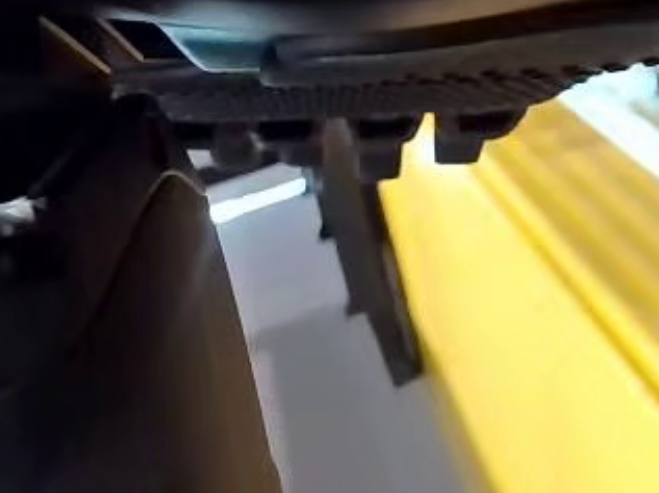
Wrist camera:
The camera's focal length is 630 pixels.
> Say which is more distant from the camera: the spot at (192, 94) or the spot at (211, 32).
spot at (192, 94)
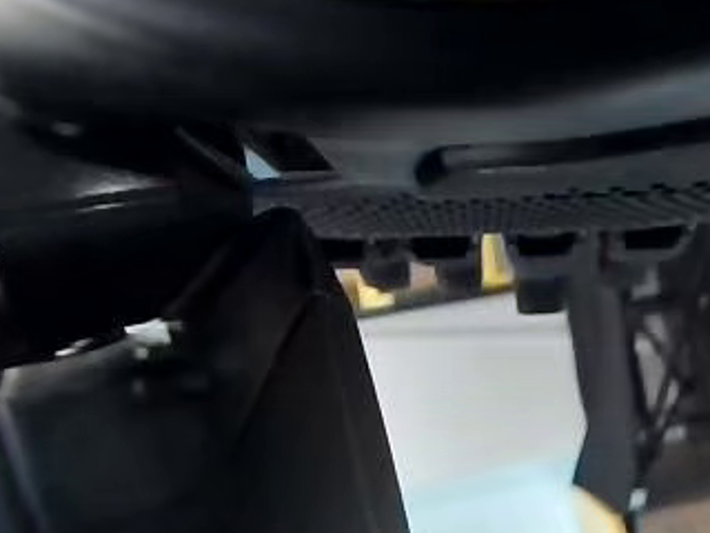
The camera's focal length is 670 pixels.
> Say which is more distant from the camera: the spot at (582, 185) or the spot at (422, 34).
spot at (582, 185)
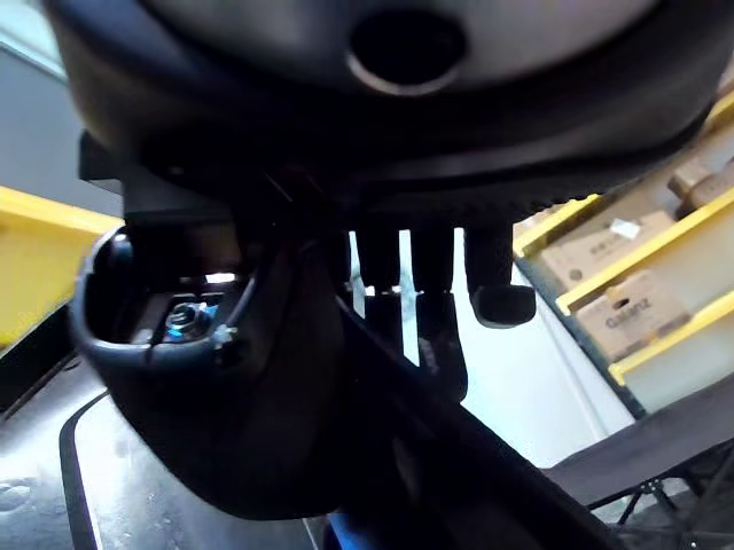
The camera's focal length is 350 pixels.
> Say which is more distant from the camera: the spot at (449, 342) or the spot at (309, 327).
spot at (449, 342)
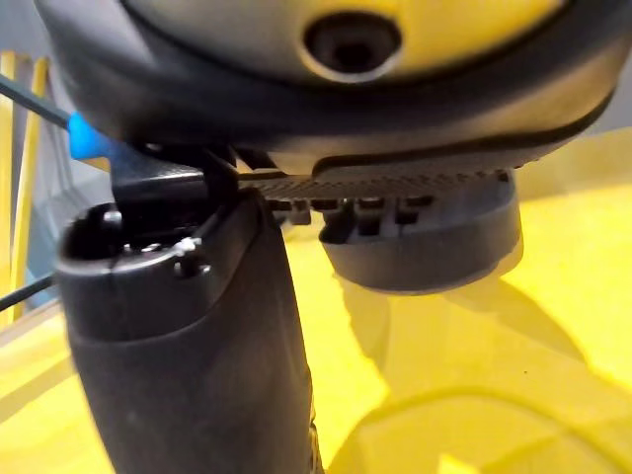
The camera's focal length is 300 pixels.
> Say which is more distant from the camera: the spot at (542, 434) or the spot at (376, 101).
spot at (542, 434)
